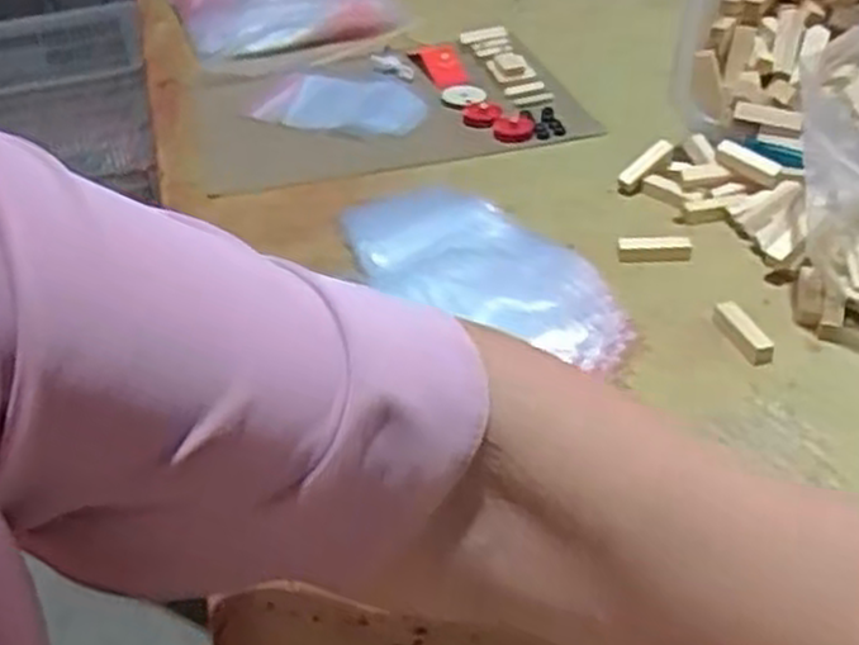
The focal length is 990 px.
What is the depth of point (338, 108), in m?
0.765
